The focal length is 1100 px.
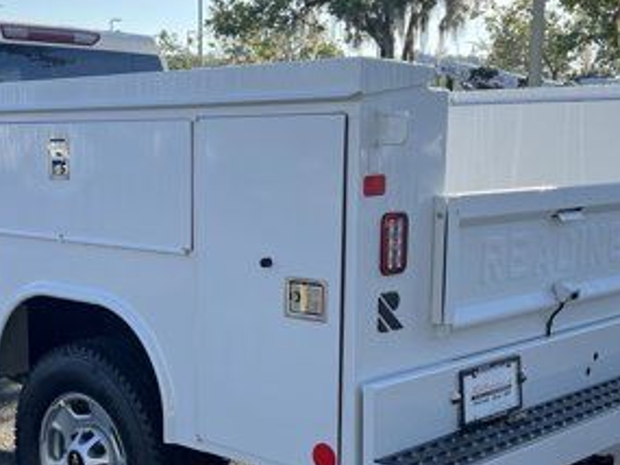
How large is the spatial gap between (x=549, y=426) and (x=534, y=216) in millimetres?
736

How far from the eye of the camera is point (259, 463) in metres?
3.45

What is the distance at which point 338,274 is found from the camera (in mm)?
3222

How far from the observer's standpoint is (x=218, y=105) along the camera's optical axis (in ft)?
11.3

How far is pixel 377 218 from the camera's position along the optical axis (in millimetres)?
3238

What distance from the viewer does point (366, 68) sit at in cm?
311

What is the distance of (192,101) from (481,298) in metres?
1.15

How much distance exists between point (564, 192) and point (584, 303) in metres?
0.47

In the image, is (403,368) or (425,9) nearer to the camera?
(403,368)

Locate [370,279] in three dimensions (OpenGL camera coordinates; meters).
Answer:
(0.17, -0.14, -3.24)

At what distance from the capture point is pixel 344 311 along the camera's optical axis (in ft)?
10.6

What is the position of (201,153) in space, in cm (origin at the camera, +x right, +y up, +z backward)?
(-35, 25, -354)

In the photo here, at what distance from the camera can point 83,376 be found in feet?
13.1

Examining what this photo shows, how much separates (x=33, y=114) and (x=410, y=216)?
1.59 m

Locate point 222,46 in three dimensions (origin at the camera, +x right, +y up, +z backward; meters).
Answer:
(-2.06, 4.33, -26.08)

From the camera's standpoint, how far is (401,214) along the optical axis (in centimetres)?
331

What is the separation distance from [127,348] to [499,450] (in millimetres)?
1402

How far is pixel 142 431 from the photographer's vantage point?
3788 mm

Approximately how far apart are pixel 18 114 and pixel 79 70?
2074 mm
